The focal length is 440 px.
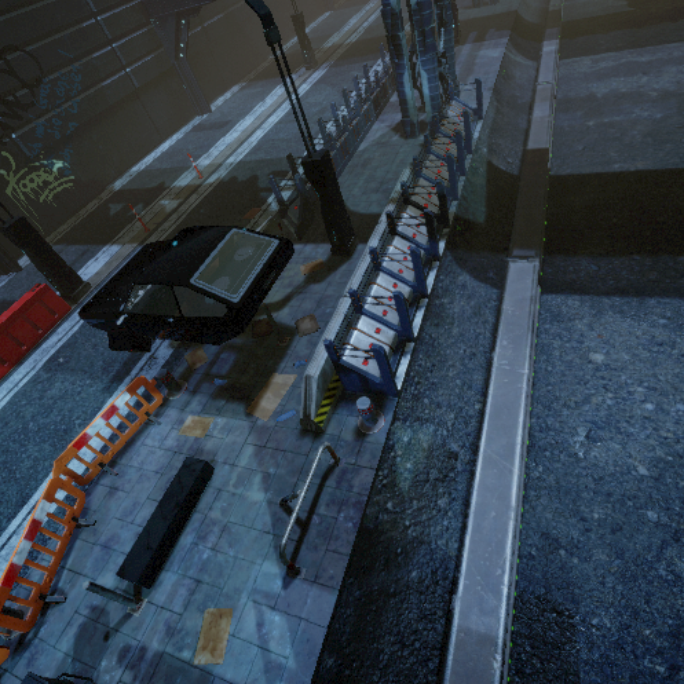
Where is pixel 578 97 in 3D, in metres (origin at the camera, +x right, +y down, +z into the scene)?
(8.71, -8.99, 15.17)

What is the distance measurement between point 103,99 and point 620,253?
19343 mm

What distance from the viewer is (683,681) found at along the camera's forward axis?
16.8 feet

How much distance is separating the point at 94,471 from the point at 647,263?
11787mm

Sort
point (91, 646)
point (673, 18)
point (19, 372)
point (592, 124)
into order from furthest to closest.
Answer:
point (673, 18) > point (592, 124) > point (19, 372) > point (91, 646)

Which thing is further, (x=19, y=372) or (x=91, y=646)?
(x=19, y=372)

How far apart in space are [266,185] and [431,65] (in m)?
6.26

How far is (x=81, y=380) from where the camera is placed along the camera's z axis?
10.3 metres

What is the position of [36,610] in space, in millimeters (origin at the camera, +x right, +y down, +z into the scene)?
(-4247, 3737, 6659)

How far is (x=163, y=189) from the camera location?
16701 mm

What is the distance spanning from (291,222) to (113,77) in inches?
485

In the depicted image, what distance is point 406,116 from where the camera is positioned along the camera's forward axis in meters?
13.5

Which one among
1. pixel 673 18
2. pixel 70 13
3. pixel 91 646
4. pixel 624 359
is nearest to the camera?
pixel 91 646

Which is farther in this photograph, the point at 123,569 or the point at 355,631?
the point at 123,569

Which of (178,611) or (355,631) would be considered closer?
(355,631)

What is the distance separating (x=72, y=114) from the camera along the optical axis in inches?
657

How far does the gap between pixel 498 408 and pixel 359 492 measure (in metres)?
2.67

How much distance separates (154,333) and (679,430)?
9.08 meters

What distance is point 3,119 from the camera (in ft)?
48.5

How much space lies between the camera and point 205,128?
802 inches

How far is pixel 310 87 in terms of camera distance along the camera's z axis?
20581 millimetres

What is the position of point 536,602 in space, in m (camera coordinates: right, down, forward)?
(2.67, 3.53, 6.04)

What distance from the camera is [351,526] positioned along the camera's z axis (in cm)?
635
